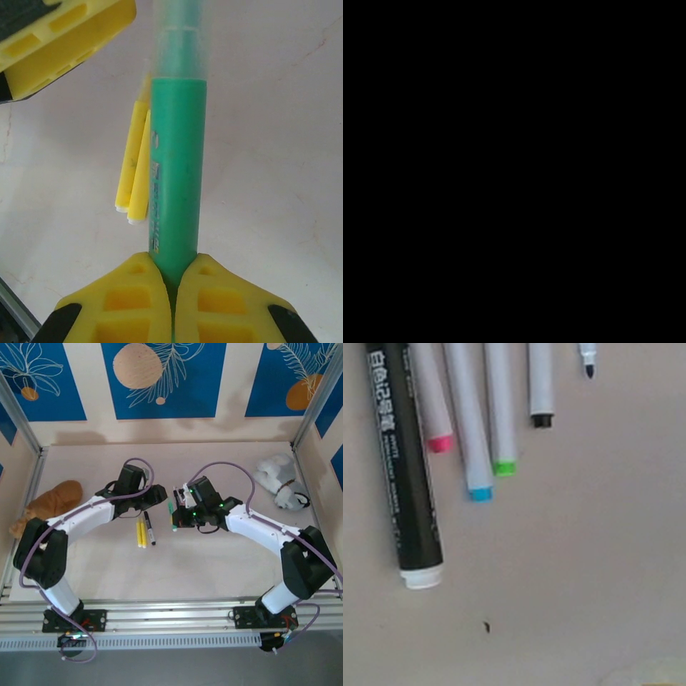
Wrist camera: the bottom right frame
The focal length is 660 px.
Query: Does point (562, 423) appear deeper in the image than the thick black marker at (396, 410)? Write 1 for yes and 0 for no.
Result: 1
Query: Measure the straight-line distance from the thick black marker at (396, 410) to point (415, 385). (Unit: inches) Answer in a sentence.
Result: The real-world distance between the thick black marker at (396, 410) and point (415, 385) is approximately 0.5 in.
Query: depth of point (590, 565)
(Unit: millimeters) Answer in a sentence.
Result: Point (590, 565) lies at roughly 299 mm from the camera.
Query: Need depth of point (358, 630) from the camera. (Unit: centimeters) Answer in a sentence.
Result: The distance from the camera to point (358, 630) is 22.0 cm.
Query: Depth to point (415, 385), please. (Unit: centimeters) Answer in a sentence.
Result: Point (415, 385) sits 22.2 cm from the camera.
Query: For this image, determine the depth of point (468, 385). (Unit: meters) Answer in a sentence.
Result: The distance between the lens and point (468, 385) is 0.245 m.
